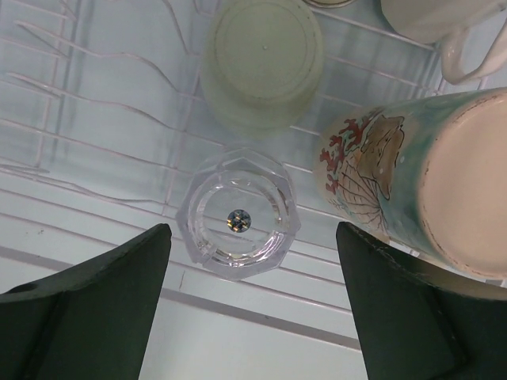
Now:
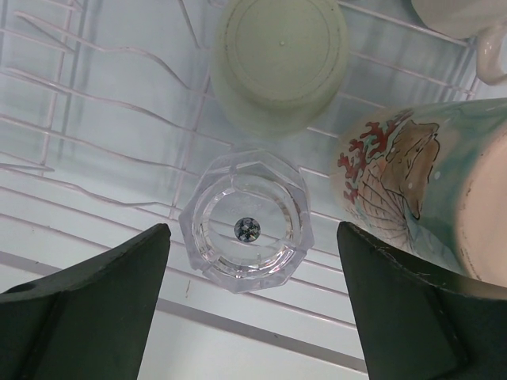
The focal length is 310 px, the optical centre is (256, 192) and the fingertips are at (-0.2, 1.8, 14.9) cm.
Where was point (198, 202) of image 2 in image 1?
[192, 198]
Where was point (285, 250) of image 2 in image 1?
[275, 235]
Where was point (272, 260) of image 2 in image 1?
[264, 248]
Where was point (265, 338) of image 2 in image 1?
[257, 319]
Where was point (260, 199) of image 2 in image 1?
[249, 194]
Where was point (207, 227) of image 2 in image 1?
[203, 223]
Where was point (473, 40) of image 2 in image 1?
[438, 45]
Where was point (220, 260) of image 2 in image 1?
[217, 252]
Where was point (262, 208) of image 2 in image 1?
[251, 199]
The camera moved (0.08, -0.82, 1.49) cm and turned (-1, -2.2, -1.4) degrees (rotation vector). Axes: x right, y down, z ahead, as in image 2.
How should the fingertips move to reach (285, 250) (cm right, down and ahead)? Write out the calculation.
Match in image 1: (275, 235)
Lens distortion: small
With the camera's turn undone = (275, 235) rotated by (1, 2.2, 1.4) degrees = (286, 230)
Shift in y = 230 - 250 = -20 px
Pixels from centre = 230 - 192 = 38 px
Depth = (focal length × move down - pixels from centre × move ahead) / shift = (310 × (-0.82) - 38 × 1.49) / (-20) = (-254.2 - 56.62) / (-20) = -310.82 / (-20) = 15.5 cm
Right of the camera = (x - centre x) × depth / focal length = (285 - 256) × 15.5 / 310 = 1.4 cm
Down from the camera = (y - centre y) × depth / focal length = (250 - 192) × 15.5 / 310 = 2.9 cm
From the fingertips = (right, down, depth) - fingertips = (1.4, 2.9, 15.5) - (-0.2, 1.8, 14.9) = (1.6, 1.1, 0.6) cm
If I closed now, would that point be between the fingertips? maybe
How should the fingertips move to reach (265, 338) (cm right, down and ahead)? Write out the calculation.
Match in image 1: (257, 319)
Lens distortion: small
With the camera's turn undone = (257, 319) rotated by (1, 2.2, 1.4) degrees = (266, 313)
Shift in y = 313 - 338 = -25 px
Pixels from centre = 313 - 192 = 121 px
Depth = (focal length × move down - pixels from centre × move ahead) / shift = (310 × (-0.82) - 121 × 1.49) / (-25) = (-254.2 - 180.29) / (-25) = -434.49 / (-25) = 17.4 cm
Right of the camera = (x - centre x) × depth / focal length = (265 - 256) × 17.4 / 310 = 0.5 cm
Down from the camera = (y - centre y) × depth / focal length = (338 - 192) × 17.4 / 310 = 8.2 cm
From the fingertips = (right, down, depth) - fingertips = (0.5, 8.2, 17.4) - (-0.2, 1.8, 14.9) = (0.7, 6.4, 2.5) cm
If I closed now, would that point be between the fingertips? no
